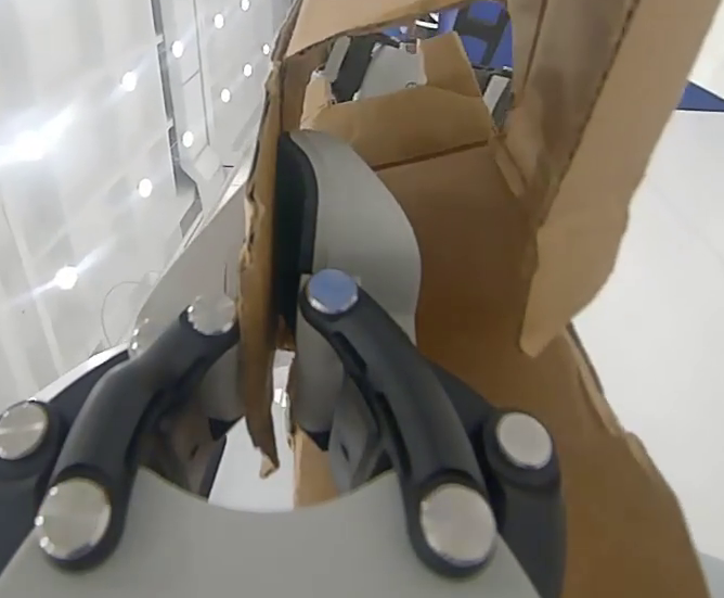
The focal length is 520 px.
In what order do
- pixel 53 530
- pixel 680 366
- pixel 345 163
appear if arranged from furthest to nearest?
pixel 680 366, pixel 345 163, pixel 53 530

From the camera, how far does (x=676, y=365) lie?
5.983 ft

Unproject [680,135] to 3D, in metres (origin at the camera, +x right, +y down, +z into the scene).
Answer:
(1.068, -0.549, 1.862)

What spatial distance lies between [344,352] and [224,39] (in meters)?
7.872

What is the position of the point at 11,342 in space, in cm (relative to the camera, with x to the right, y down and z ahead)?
(-310.7, 47.8, 442.1)

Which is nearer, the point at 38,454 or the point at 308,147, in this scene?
the point at 38,454

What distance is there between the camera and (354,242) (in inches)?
3.97

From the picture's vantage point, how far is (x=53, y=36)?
13.767ft

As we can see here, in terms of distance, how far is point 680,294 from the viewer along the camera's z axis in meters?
1.828

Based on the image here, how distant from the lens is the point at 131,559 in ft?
0.203

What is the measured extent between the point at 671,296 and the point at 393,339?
202.3 cm

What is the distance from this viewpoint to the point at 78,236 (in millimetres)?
4928

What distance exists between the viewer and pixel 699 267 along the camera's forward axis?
1755 mm

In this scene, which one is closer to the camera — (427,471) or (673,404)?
(427,471)

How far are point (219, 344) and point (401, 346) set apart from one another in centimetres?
2.8

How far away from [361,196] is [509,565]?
0.199 feet

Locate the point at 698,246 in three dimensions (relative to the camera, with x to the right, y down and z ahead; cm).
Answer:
(101.5, -17.0, 176.8)

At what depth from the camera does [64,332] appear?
495.8 centimetres

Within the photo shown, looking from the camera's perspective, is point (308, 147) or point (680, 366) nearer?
point (308, 147)

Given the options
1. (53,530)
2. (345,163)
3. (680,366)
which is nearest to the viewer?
(53,530)

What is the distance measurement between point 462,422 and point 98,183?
229.53 inches

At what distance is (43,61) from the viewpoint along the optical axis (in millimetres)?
4158

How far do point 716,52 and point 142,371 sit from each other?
2.076 feet
